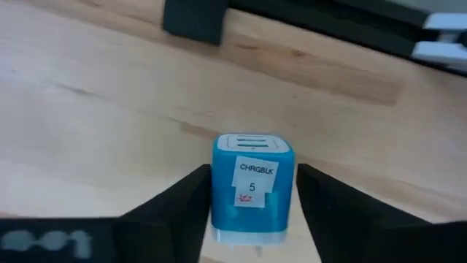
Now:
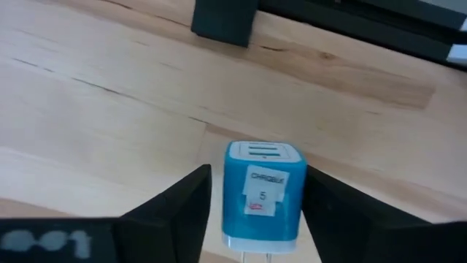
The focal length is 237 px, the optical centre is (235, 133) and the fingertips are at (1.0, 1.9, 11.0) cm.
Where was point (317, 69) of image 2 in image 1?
[290, 67]
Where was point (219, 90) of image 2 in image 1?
[194, 89]
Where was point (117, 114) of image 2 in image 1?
[93, 116]
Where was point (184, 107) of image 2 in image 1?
[160, 108]
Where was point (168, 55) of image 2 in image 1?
[140, 55]
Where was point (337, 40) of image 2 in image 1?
[308, 37]
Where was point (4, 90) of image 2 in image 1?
out of view
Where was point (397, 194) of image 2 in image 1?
[383, 191]
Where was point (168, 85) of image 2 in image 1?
[143, 86]
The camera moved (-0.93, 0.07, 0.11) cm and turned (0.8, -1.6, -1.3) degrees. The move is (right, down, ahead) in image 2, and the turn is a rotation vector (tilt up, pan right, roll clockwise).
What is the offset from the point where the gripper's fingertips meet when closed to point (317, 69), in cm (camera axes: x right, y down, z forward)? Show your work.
Same point in image 1: (290, 67)
Lens distortion: small
Corrected for the turn = (290, 67) rotated by (-0.8, 1.6, 1.3) degrees = (298, 71)
Disparity in x = 298 − 317 = -19 px
Pixels from centre = 298 − 235 = 63 px
Depth = (focal length × move right − pixels from centre × move ahead) / disparity = (237 × (-0.93) − 63 × 0.11) / (-19) = (-220.41 − 6.93) / (-19) = -227.34 / (-19) = 12.0 cm
Right of the camera = (x − centre x) × depth / focal length = (317 − 235) × 12.0 / 237 = 4.2 cm
Down from the camera = (y − centre y) × depth / focal length = (69 − 133) × 12.0 / 237 = -3.2 cm
From the fingertips = (right, down, depth) − fingertips = (4.2, -3.2, 12.0) − (1.0, 1.9, 11.0) = (3.2, -5.1, 1.0) cm
Between the fingers? no
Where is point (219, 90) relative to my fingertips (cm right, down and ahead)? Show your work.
Same point in image 1: (194, 89)
Lens distortion: small
Corrected for the turn = (194, 89) rotated by (-0.8, 1.6, 1.3) degrees = (202, 92)
Disparity in x = 202 − 219 = -17 px
Pixels from centre = 202 − 235 = -33 px
Depth = (focal length × move right − pixels from centre × move ahead) / disparity = (237 × (-0.93) − (-33) × 0.11) / (-17) = (-220.41 − (-3.63)) / (-17) = -216.78 / (-17) = 12.8 cm
Right of the camera = (x − centre x) × depth / focal length = (219 − 235) × 12.8 / 237 = -0.9 cm
Down from the camera = (y − centre y) × depth / focal length = (90 − 133) × 12.8 / 237 = -2.3 cm
From the fingertips = (right, down, depth) − fingertips = (-0.9, -2.3, 12.8) − (1.0, 1.9, 11.0) = (-1.9, -4.2, 1.8) cm
Between the fingers? no
